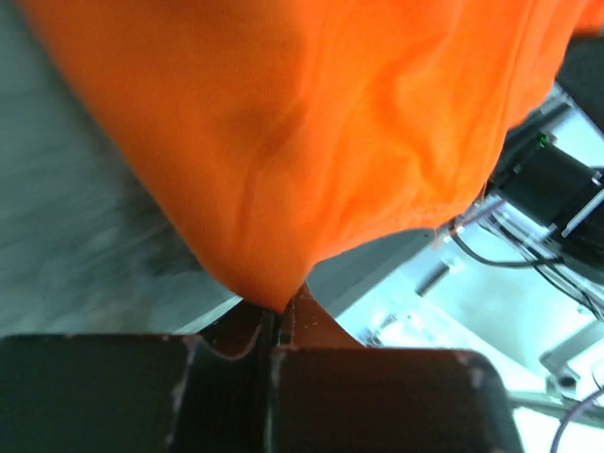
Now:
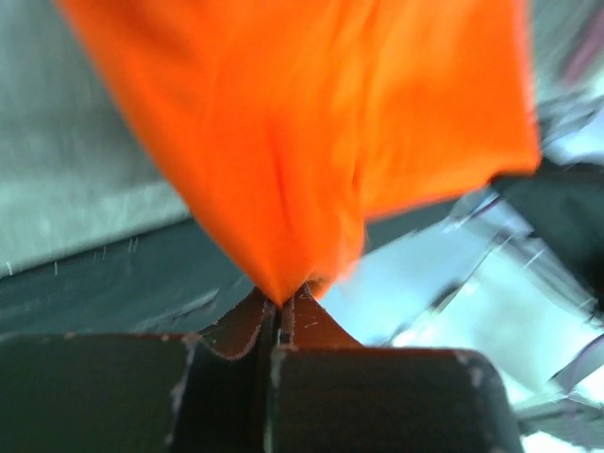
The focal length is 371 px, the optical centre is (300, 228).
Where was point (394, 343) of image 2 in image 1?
[381, 336]
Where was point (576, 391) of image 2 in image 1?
[566, 370]
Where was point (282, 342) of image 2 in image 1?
on the gripper
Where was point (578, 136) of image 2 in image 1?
hidden
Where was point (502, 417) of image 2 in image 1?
on the gripper
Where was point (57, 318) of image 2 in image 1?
out of view
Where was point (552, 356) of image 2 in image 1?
[539, 334]
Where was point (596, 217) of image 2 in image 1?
out of view
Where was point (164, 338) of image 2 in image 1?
on the gripper
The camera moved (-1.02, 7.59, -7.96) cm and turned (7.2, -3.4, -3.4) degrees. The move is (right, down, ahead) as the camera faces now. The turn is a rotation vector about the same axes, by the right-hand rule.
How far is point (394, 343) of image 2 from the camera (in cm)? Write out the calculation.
In image 1: (381, 336)
Lens distortion: small
With the camera's turn undone = (381, 336) rotated by (-7.2, 3.4, 3.4) degrees = (400, 397)
Parallax in y = 397 − 343 = 54 px
Pixels from centre = 397 − 228 = 169 px
Depth = (focal length × move down − pixels from centre × move ahead) / parallax = (371 × 7.59 − 169 × (-7.96)) / 54 = (2815.89 − (-1345.24)) / 54 = 4161.13 / 54 = 77.1 cm
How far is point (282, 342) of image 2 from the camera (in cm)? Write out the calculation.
In image 1: it moves with the camera, so can't triangulate
Depth ≈ 7.8 cm
